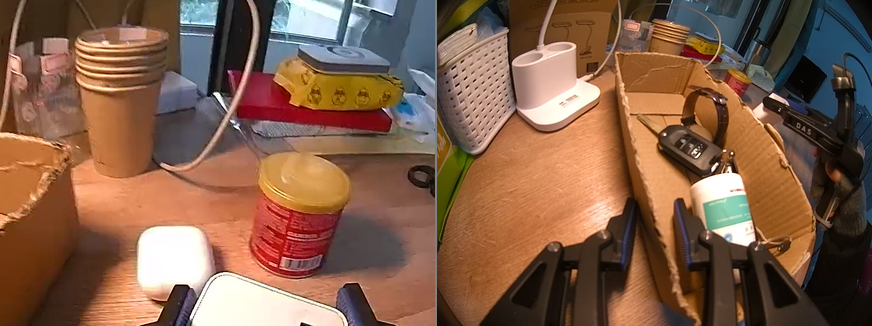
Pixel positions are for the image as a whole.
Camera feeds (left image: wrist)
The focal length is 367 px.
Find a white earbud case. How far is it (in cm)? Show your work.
Pixel: (176, 259)
Endpoints: (136, 264), (214, 264)
Apparent size = 214 - 136 = 78 px
Actual size: about 4.5 cm
Depth = focal length * actual size / apparent size = 367 * 4.5 / 78 = 21.2 cm
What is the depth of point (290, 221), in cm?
20.4
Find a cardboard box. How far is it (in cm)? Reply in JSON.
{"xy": [34, 211], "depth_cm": 15.2}
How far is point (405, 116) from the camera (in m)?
0.429
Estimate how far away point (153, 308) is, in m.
0.194
